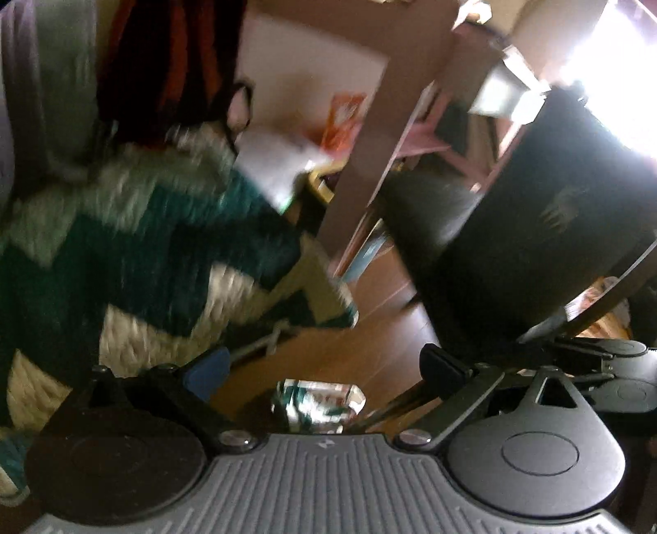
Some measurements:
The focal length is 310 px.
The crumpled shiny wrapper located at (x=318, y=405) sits 26.5 inches from the camera.
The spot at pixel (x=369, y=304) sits 36.2 inches from the camera.
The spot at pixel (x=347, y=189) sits 18.8 inches from the camera.
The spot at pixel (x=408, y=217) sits 18.5 inches from the camera.
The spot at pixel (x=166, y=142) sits 19.5 inches from the camera.
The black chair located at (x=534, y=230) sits 12.5 inches from the camera.
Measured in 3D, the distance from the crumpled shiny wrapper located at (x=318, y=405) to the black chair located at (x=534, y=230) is 22.7 inches.
